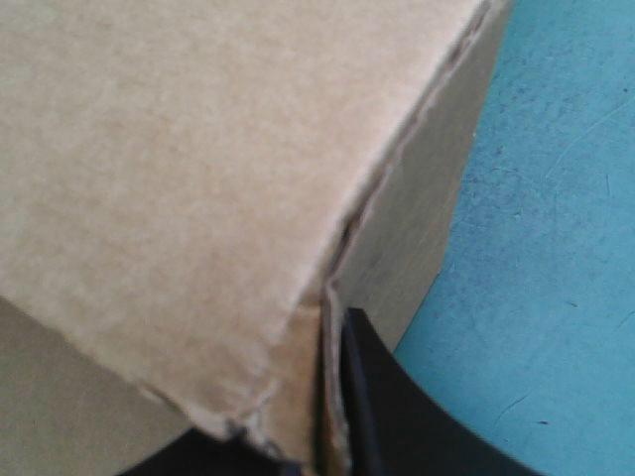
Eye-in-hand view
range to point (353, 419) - 76 millimeters
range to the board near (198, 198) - 91 millimeters
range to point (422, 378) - 237 millimeters
